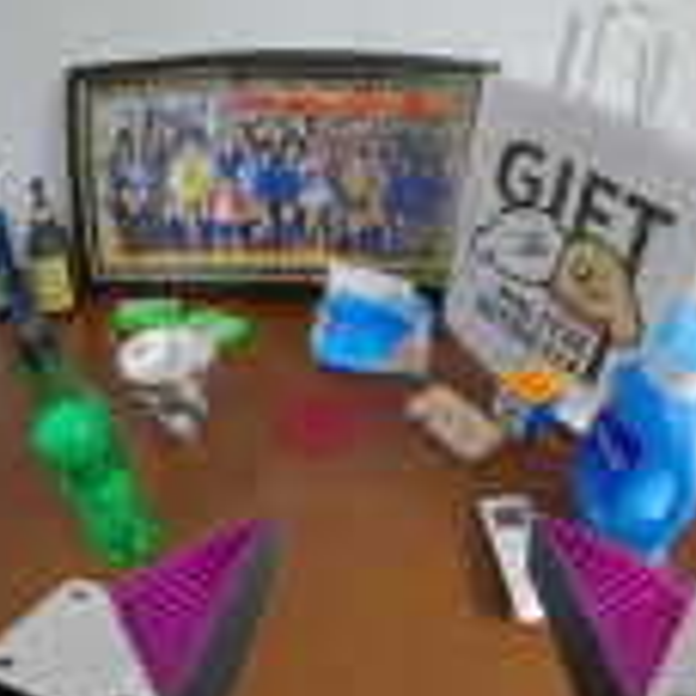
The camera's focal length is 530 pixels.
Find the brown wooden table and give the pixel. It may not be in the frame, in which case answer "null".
<363, 680>
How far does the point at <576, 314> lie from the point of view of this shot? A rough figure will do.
About 527 mm from the camera.
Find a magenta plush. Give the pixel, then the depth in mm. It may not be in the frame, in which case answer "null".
null
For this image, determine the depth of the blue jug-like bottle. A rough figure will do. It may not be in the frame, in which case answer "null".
I'd estimate 366 mm.
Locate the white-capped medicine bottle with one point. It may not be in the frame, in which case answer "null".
null
